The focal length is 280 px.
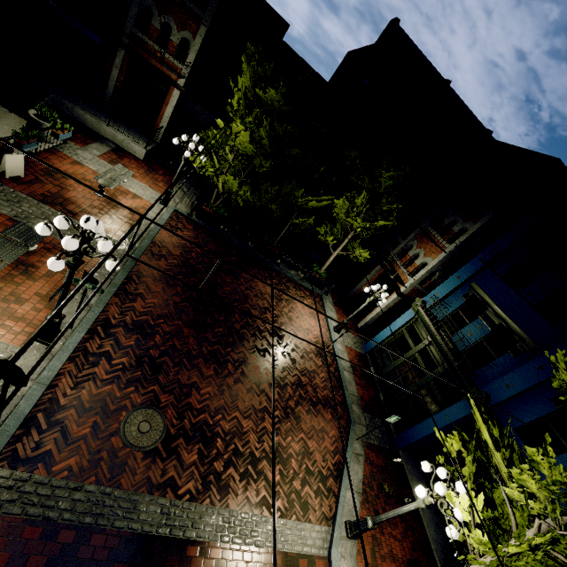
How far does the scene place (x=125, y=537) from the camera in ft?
17.5

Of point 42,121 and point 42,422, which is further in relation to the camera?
point 42,121

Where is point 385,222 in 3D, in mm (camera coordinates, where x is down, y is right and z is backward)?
(-3196, 5389, -14930)

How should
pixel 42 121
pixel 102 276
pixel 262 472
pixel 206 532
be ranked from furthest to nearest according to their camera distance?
pixel 42 121 → pixel 102 276 → pixel 262 472 → pixel 206 532

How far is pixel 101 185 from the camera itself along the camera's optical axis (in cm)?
1109

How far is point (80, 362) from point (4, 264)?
115 inches

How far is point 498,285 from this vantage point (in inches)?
459

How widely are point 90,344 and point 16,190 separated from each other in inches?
241

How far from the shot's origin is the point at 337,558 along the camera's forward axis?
7223mm

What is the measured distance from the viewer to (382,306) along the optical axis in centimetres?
1666

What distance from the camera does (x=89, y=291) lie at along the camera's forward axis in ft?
27.0

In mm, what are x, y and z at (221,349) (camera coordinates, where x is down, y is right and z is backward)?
(2299, -2176, -9875)

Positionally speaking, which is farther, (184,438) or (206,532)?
(184,438)

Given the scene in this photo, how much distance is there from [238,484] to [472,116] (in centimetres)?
2538

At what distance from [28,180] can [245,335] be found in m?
9.30

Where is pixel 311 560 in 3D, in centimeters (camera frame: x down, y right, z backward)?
(681, 69, -697)

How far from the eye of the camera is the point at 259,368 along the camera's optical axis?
10.4 metres

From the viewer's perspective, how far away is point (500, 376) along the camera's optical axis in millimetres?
10109

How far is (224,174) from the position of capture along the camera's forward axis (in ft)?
45.8

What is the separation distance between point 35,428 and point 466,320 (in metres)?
14.4

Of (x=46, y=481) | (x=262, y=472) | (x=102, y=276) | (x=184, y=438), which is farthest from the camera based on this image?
(x=102, y=276)

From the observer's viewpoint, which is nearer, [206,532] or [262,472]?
[206,532]

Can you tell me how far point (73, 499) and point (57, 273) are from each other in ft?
18.7
